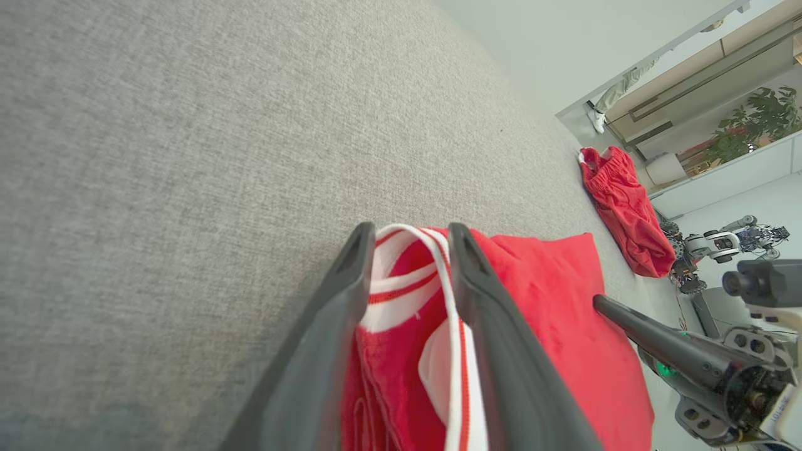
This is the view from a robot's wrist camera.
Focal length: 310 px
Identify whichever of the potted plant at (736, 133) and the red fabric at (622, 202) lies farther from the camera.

the potted plant

